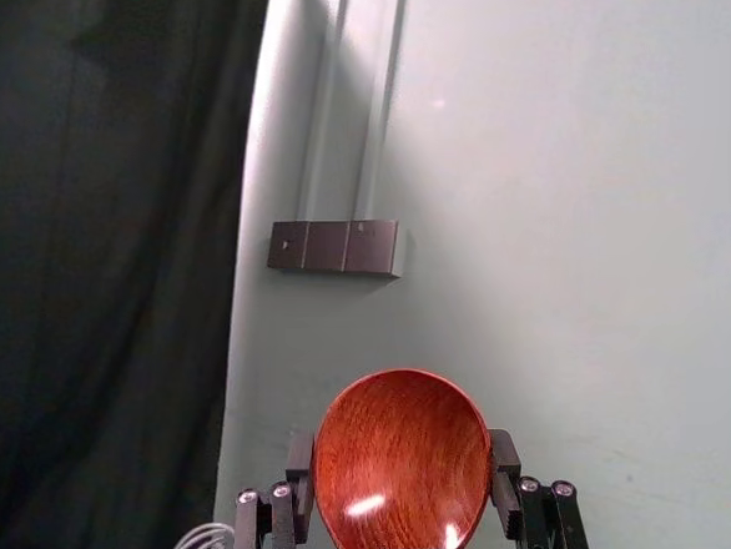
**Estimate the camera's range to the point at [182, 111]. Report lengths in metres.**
0.890 metres.

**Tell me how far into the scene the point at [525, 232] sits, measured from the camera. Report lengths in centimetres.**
71.1 centimetres.

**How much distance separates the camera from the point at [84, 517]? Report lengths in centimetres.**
78.7 centimetres.

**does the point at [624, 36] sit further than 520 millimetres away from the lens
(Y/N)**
Y.

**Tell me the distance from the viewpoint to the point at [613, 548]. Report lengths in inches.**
23.2 inches.

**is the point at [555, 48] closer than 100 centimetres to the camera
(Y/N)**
Y.

